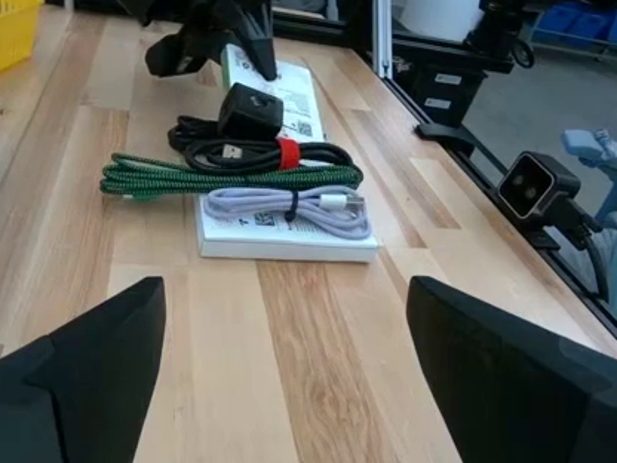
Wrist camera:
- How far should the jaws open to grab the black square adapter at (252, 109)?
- 5.0 centimetres.
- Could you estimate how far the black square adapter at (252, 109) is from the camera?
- 38.0 centimetres.
